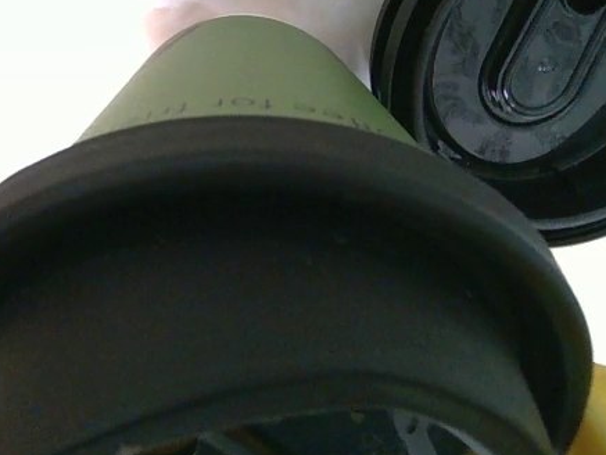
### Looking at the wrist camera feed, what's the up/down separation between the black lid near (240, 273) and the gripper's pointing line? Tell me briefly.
Estimate: 0.037m up.

